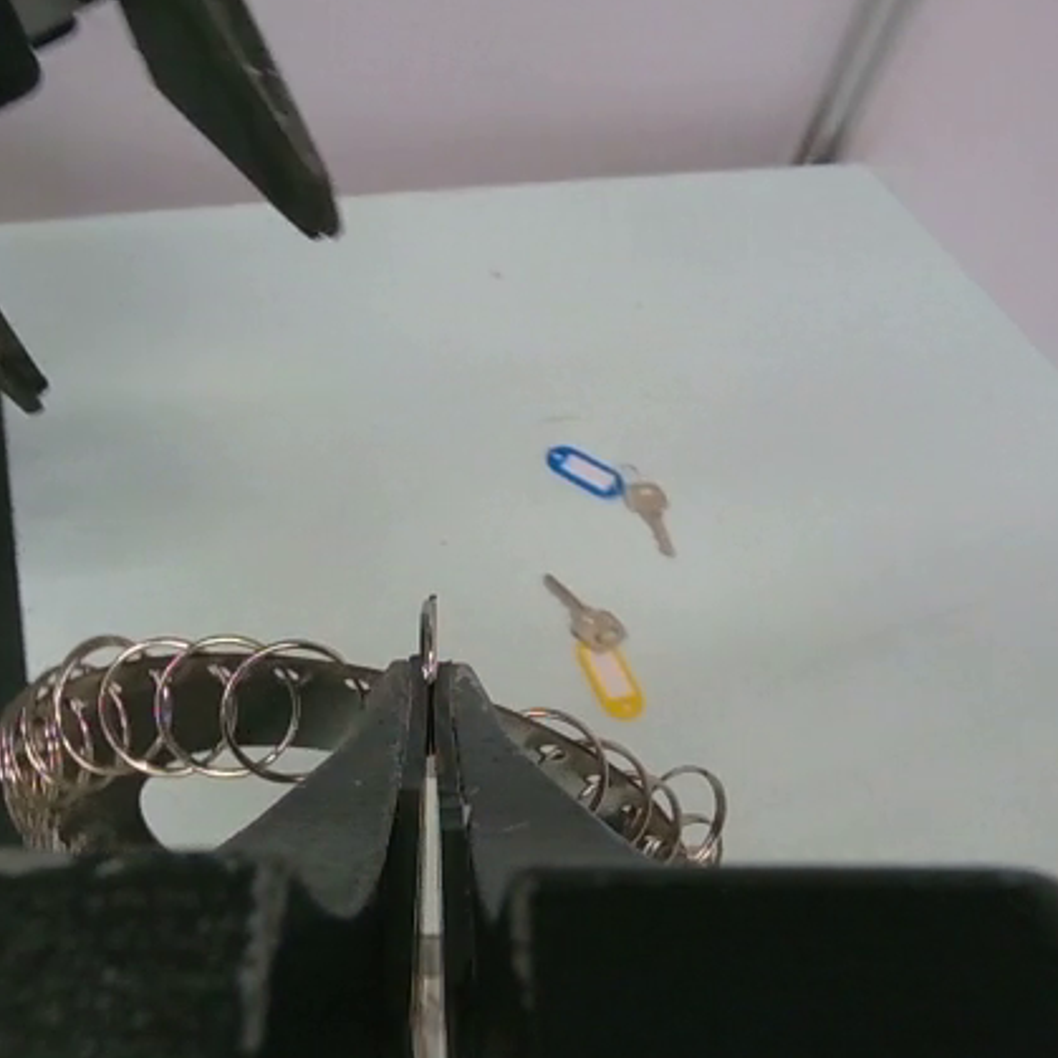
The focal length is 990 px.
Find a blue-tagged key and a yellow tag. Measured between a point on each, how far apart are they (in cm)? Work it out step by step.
Blue-tagged key: at (584, 470), depth ≈ 57.9 cm
Yellow tag: at (607, 667), depth ≈ 49.9 cm
Gap in the image plane ≈ 10.7 cm
Depth gap = 57.9 - 49.9 = 8.0 cm
Distance = sqrt(gap in the image plane^2 + depth gap^2) = sqrt(10.7^2 + 8.0^2) = 13.4 cm
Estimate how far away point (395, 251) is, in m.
0.684
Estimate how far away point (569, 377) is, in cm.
62.7
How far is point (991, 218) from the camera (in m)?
0.726
